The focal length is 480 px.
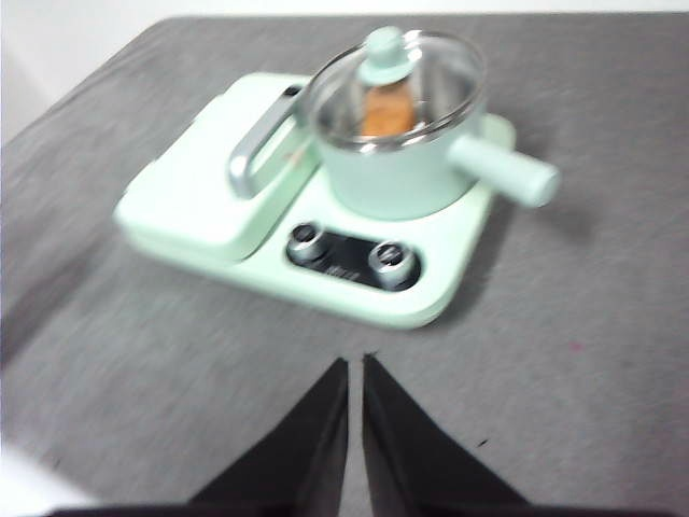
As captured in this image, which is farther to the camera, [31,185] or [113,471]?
[31,185]

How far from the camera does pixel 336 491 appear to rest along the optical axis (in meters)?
0.100

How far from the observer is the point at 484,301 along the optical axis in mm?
434

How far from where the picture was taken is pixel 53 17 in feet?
3.959

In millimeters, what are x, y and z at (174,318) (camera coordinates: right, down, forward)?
(-184, 63, 502)

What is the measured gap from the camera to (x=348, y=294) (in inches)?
15.97

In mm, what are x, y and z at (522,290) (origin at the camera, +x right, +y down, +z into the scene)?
(151, 30, 433)

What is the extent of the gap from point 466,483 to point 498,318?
368 millimetres

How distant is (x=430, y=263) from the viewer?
40.6 cm

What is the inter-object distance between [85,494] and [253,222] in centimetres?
26.6

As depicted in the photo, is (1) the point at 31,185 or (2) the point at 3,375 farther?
(1) the point at 31,185

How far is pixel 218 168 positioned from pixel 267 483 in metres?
0.458

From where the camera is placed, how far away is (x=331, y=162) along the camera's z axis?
0.423m

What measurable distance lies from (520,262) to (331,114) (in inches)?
8.70

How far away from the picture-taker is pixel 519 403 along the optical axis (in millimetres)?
371

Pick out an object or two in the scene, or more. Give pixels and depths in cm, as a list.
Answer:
- steamer (399,172): 39.7 cm
- orange-brown potato (389,110): 41.5 cm

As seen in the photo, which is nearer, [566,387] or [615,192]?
[566,387]

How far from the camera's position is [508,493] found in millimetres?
69
